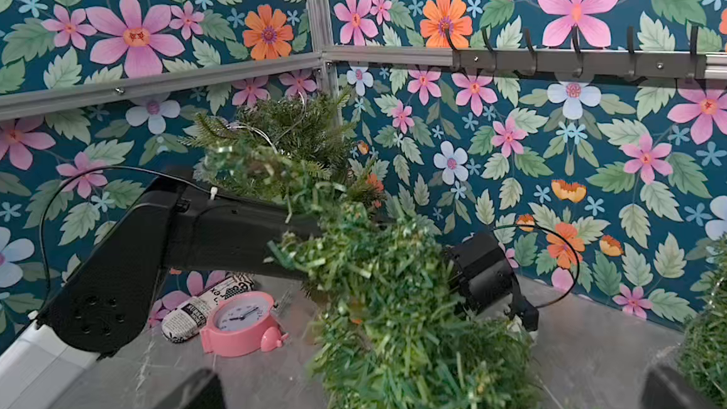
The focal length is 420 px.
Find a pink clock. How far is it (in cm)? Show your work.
Location: (241, 328)
Edges: (201, 331), (274, 318)
Span in the image = √((274 - 201)² + (331 - 318)²) = 74 px
True span ≈ 11.7 cm
Distance = focal length × true span / span in the image = 420 × 11.7 / 74 = 66.4 cm
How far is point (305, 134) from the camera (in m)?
0.592
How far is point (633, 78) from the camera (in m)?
0.611
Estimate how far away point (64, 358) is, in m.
0.303
